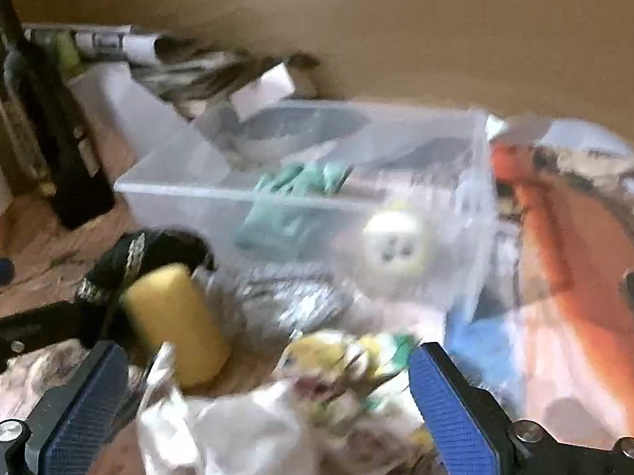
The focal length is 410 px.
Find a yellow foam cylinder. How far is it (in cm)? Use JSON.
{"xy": [165, 307], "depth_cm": 19.6}
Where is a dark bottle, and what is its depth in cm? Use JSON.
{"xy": [45, 120], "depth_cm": 36.3}
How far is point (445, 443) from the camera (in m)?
0.082
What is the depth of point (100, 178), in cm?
42.4
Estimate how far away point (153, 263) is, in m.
0.210
